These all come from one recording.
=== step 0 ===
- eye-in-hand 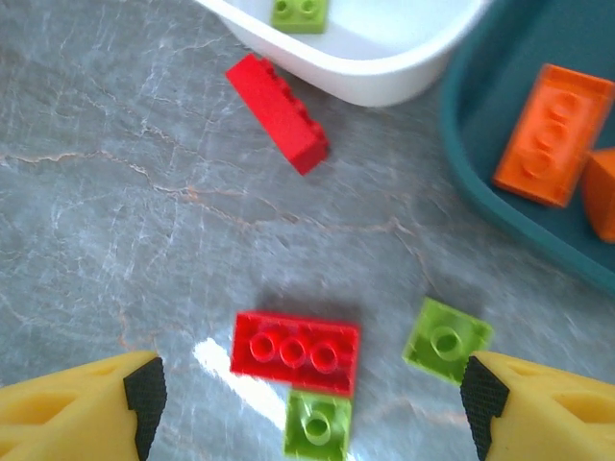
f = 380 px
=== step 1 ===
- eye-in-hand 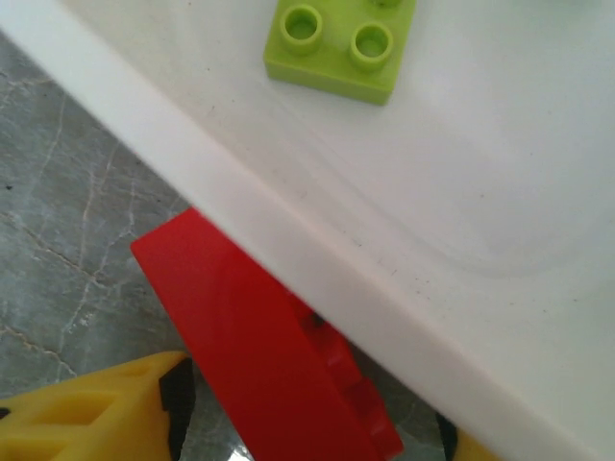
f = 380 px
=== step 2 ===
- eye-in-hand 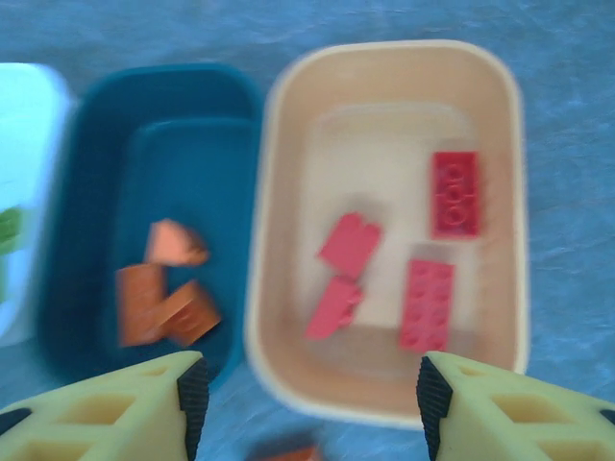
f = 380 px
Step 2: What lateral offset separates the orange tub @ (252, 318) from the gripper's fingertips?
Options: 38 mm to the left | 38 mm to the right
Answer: 38 mm to the left
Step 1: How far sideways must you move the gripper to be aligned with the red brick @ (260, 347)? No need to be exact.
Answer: 9 mm to the left
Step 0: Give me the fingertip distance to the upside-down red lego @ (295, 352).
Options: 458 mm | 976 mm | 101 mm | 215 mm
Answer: 101 mm
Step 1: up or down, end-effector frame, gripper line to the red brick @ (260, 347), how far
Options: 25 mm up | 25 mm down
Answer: 25 mm up
